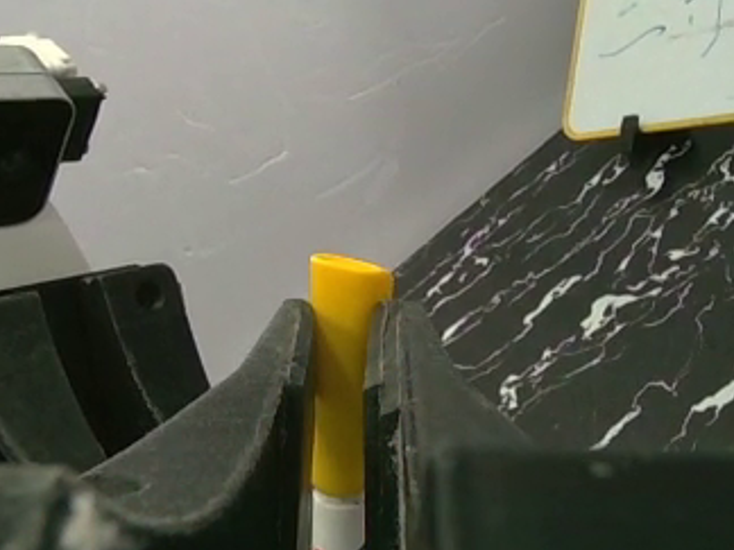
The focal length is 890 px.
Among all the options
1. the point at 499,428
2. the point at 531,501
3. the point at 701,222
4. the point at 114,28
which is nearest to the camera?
the point at 531,501

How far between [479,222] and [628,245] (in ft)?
0.610

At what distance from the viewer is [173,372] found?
0.731 feet

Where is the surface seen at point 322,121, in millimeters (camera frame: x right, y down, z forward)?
(-38, -136, 780)

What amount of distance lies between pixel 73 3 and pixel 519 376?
1.470ft

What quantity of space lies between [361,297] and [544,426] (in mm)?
409

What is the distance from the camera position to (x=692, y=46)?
0.645 m

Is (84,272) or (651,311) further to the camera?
(651,311)

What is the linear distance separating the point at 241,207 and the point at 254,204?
0.039 ft

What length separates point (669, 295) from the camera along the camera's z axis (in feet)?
1.797

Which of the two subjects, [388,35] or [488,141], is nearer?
[388,35]

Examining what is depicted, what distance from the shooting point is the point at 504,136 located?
0.834 m

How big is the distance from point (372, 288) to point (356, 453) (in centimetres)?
2.6

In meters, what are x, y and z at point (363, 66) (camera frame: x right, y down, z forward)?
(-0.003, -0.184, 0.777)

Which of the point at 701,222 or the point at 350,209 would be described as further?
the point at 350,209

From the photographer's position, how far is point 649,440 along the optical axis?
0.470 m

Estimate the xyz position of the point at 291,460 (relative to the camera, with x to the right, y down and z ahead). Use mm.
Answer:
(-7, 17, 86)

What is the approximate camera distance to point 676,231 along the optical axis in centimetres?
59.3

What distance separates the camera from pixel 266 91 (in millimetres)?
759

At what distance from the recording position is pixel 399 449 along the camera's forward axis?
0.086m

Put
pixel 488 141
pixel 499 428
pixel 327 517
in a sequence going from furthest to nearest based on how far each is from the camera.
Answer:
pixel 488 141 > pixel 327 517 > pixel 499 428

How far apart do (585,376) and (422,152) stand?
1.105 ft

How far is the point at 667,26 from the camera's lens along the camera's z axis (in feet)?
2.194
